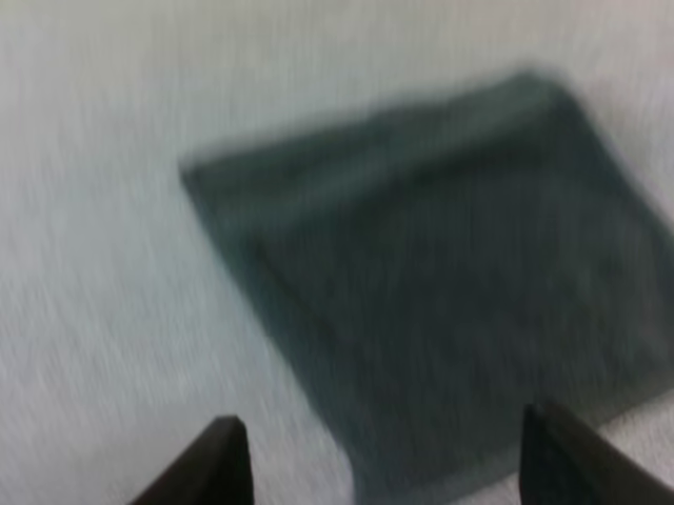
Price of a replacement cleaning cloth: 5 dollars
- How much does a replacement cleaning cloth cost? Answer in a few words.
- 5 dollars
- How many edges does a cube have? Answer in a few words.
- Twelve edges
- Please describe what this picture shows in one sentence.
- A blurry close-up shows a dark grey-green piece of cloth lying on a pale surface, with two dark gripper tips at the bottom edge.
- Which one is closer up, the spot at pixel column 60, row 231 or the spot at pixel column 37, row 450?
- It's the spot at pixel column 37, row 450.
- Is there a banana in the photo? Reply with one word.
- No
